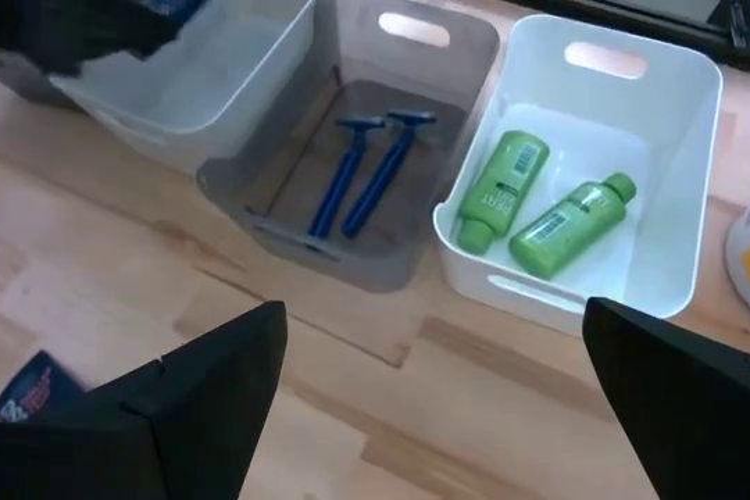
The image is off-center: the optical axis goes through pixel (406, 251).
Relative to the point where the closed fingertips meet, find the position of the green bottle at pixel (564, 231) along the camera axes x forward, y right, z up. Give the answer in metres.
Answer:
0.191, 0.096, 0.030
